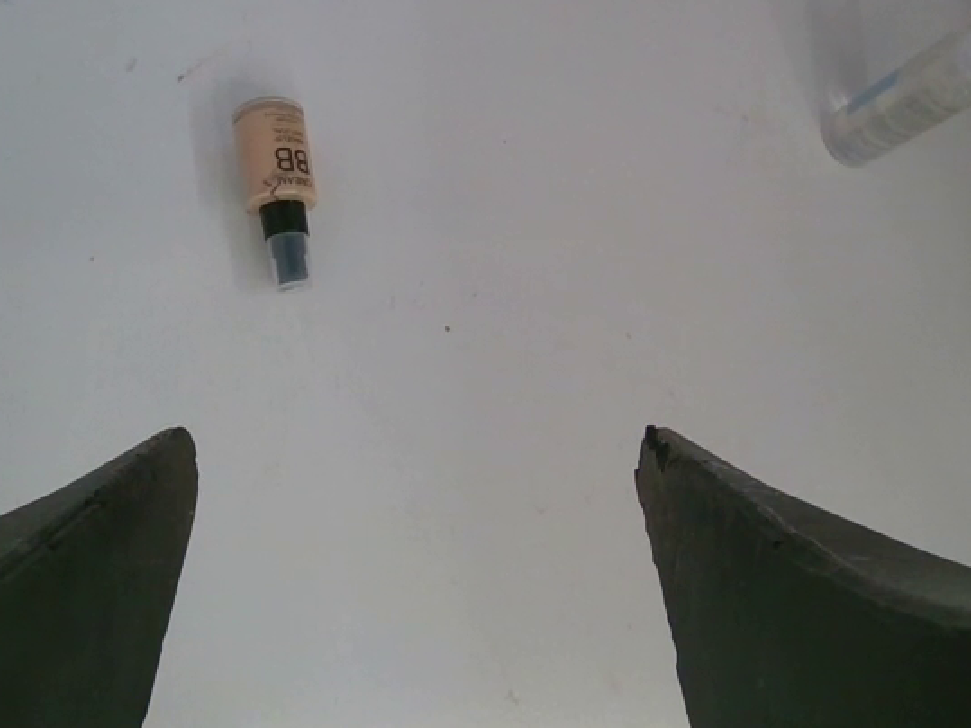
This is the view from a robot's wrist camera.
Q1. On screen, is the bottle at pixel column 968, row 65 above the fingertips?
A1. yes

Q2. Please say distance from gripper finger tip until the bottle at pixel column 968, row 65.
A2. 42.5 centimeters

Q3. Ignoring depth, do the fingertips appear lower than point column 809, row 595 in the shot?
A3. no

